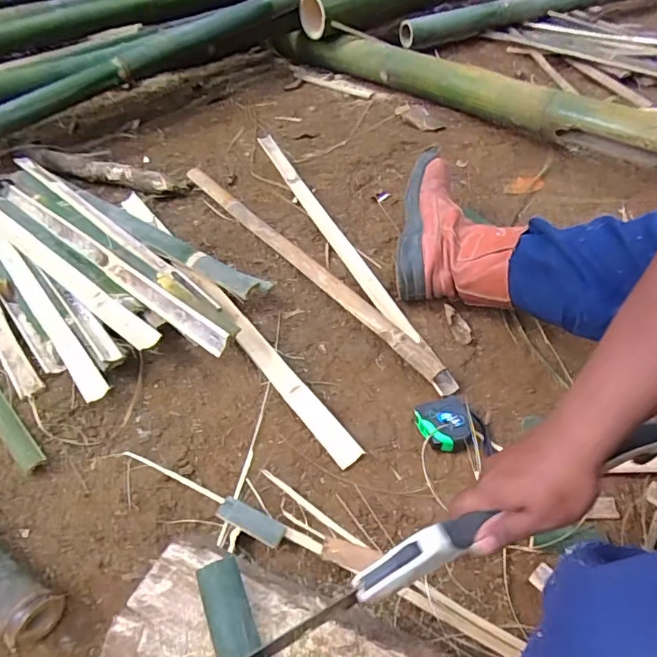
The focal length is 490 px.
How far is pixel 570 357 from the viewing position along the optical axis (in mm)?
725

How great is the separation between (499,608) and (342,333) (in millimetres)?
428

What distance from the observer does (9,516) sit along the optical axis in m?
0.625

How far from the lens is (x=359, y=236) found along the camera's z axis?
940 millimetres

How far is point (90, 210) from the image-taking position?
101.2 cm

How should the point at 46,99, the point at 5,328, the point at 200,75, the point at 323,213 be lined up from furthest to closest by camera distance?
the point at 200,75, the point at 46,99, the point at 323,213, the point at 5,328

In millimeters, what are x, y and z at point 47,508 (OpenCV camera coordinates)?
(-349, 225, 623)

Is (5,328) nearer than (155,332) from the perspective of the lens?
No

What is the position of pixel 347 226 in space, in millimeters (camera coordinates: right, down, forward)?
(38, -199, 952)

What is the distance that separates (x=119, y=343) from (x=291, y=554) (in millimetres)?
401

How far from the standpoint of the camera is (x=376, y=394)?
71.0 cm

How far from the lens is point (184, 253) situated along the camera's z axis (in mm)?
868

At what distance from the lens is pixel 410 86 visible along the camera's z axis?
1.301m

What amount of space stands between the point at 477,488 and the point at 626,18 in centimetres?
221.6

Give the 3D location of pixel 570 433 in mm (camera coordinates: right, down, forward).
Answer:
(186, 81, 365)

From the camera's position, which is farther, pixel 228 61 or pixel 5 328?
pixel 228 61

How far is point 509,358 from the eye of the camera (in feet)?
2.432

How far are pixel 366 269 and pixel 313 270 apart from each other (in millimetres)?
95

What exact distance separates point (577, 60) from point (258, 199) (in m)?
1.103

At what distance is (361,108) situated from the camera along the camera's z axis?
1342 millimetres

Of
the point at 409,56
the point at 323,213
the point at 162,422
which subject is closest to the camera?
the point at 162,422

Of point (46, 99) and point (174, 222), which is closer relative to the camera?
point (174, 222)

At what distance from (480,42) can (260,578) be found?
1.712m
